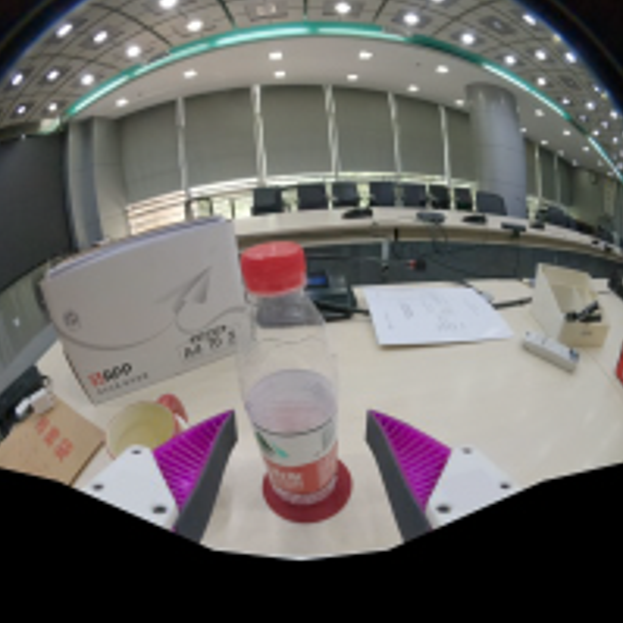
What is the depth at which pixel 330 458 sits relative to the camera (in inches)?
7.17

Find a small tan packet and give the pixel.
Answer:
(48, 439)

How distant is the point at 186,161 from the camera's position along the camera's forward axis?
3971 mm

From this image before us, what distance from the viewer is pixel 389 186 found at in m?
4.708

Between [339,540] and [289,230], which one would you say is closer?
[339,540]

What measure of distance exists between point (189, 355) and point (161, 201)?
4.956 metres

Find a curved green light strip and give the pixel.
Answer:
[295,32]

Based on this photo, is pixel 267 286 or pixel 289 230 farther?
pixel 289 230

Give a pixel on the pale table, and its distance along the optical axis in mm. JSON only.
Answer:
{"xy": [483, 386], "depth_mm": 333}

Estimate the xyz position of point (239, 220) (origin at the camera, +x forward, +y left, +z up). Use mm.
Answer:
(2264, 630, 802)

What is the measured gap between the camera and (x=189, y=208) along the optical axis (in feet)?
13.720

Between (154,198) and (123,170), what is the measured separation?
0.957 metres

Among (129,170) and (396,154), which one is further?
(396,154)

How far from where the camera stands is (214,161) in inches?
161.54

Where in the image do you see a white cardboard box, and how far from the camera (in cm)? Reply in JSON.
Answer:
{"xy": [145, 308], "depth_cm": 33.1}

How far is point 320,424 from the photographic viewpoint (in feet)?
0.505

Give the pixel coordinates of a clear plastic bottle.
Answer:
(286, 386)

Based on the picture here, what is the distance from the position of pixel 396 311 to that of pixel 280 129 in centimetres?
489.3

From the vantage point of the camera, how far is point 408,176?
16.274 feet

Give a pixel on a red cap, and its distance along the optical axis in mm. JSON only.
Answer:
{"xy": [273, 267], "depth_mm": 120}

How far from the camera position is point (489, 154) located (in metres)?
3.133

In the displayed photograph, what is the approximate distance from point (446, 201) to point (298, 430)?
633.2cm

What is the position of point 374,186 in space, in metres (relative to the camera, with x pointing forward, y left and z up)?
(4.664, -1.189, 2.344)
